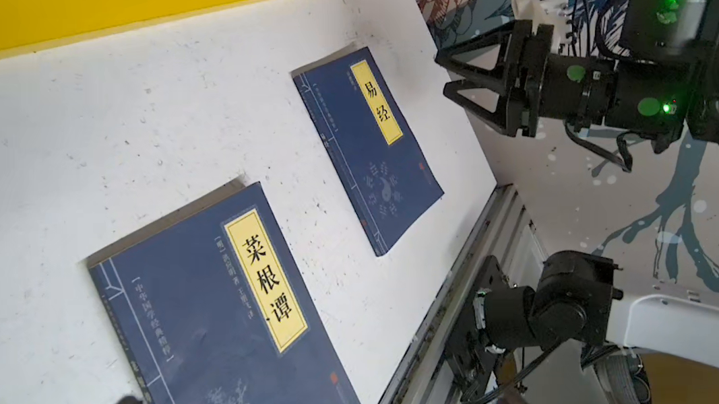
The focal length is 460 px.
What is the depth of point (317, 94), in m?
0.441
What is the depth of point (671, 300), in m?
0.423
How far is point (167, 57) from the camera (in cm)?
33.6
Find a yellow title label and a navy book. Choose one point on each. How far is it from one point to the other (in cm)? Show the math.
Yellow title label: at (381, 109), depth ≈ 50.7 cm
Navy book: at (250, 395), depth ≈ 29.0 cm
Difference across the image ≈ 22.2 cm
Depth difference = 50.7 − 29.0 = 21.7 cm
Total distance = √(difference across the image² + depth difference²) = √(22.2² + 21.7²) = 31.0 cm
